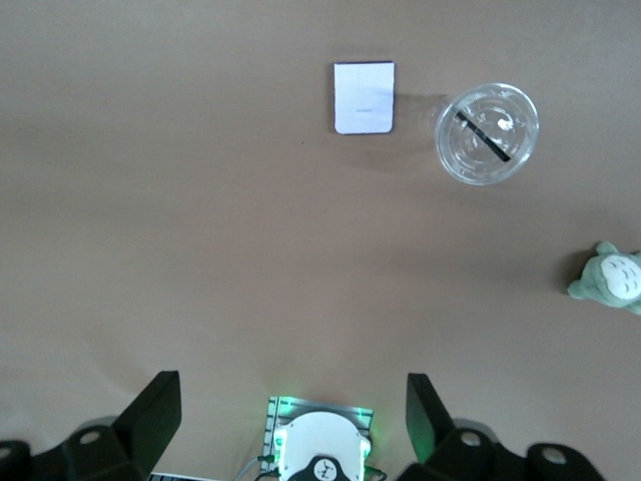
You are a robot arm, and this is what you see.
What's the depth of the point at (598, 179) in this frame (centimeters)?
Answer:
53 cm
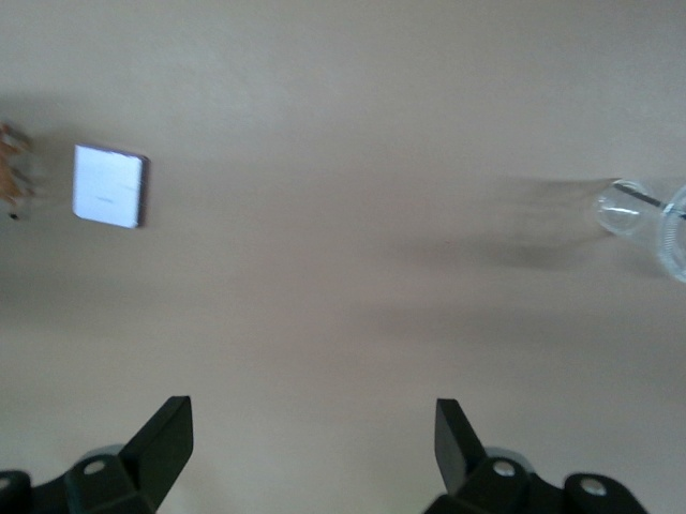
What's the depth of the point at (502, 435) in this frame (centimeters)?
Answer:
55 cm
